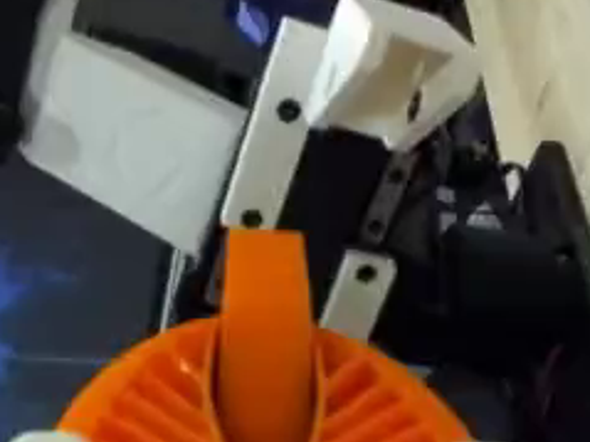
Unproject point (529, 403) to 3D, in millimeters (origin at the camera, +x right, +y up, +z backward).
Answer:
(121, -95, -469)

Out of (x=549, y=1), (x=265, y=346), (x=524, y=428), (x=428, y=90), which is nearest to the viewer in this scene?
(x=265, y=346)

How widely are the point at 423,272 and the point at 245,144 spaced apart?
154 millimetres

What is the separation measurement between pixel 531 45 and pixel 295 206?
345 millimetres

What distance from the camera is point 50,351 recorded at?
90.77 inches

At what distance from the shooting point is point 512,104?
620 mm

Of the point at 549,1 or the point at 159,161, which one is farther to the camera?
the point at 549,1

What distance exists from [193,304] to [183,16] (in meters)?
2.681

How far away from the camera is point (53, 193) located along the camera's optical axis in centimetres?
266.6

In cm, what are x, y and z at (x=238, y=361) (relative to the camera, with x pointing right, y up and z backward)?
(-1.1, -2.8, -17.6)

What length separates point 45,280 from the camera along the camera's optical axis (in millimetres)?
2454

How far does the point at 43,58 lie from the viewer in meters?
0.352

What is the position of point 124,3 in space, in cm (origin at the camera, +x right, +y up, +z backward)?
(-54.4, 68.6, -289.9)

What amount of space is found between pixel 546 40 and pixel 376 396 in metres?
0.459

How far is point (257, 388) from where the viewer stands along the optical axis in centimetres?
17.5

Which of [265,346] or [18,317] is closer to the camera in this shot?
[265,346]

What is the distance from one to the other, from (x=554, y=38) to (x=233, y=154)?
0.314m

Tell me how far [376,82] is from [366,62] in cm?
1.5

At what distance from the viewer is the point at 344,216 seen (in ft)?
1.050

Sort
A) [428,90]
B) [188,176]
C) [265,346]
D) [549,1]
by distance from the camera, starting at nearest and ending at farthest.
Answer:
[265,346] < [428,90] < [188,176] < [549,1]

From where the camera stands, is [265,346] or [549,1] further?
[549,1]

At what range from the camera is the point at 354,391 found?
0.563 feet

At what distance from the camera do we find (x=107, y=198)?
350 mm
